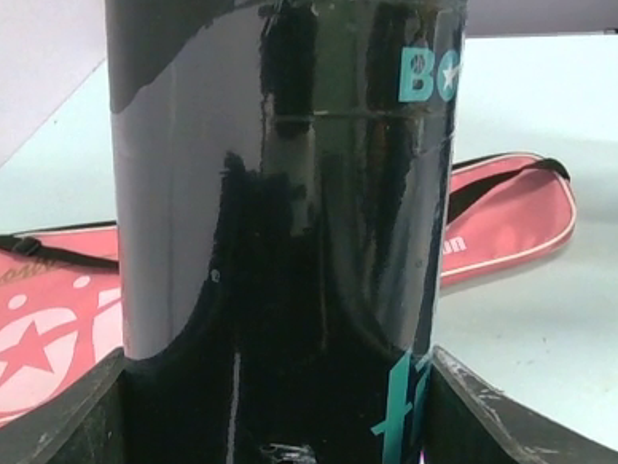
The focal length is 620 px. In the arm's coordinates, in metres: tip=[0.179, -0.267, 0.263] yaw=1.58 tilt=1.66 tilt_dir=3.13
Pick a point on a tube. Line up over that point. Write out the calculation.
Tube: pixel (287, 19)
Spot straight below the gripper: (287, 346)
Offset right in the picture ~ 0.023 m
Offset up in the picture ~ -0.011 m, ignoring height (the point only appears above the landing spot because of the viewpoint)
Picture right, in the arm's axes = (cos(yaw), sin(yaw)) = (cos(1.58), sin(1.58)) = (-0.009, 1.000)
Picture up, in the arm's axes = (-sin(yaw), cos(yaw)) = (-1.000, -0.009)
Move = offset right * picture right + offset up * picture up = 0.023 * (-0.009, 1.000) + (-0.011) * (-1.000, -0.009) = (0.011, 0.023) m
Goal = tip + move = (0.179, -0.267) + (0.011, 0.023) = (0.190, -0.244) m
Distance to move = sqrt(0.011**2 + 0.023**2) = 0.025 m
Lined up before the move (within 0.02 m)? 0.025 >= 0.02, so no
